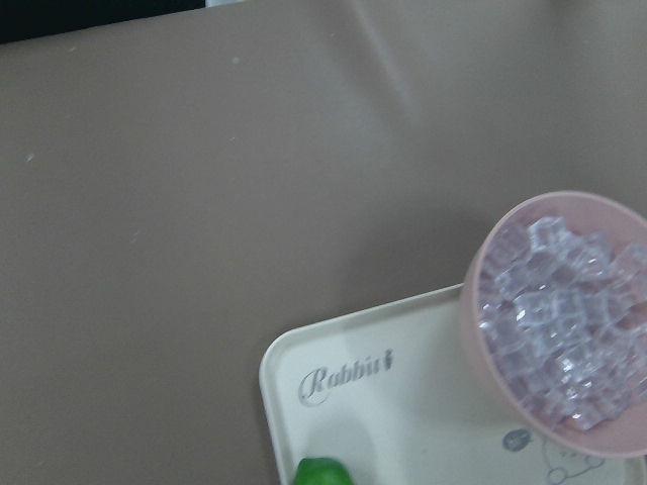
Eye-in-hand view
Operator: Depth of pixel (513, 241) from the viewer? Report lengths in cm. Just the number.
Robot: 39.3
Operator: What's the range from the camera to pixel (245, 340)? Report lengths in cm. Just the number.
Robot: 39.9
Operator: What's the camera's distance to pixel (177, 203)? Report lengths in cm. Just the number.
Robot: 43.0
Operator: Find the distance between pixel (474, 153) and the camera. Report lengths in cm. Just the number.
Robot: 50.6
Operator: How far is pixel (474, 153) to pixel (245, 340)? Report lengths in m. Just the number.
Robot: 0.310
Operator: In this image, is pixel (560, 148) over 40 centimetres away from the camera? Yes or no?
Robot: yes
